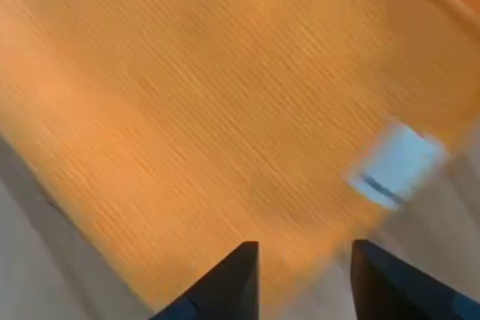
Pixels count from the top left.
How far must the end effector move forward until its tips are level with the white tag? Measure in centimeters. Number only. 3.8
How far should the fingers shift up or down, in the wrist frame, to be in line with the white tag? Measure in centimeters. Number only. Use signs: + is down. -1.3
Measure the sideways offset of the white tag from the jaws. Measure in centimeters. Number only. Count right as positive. 3.3
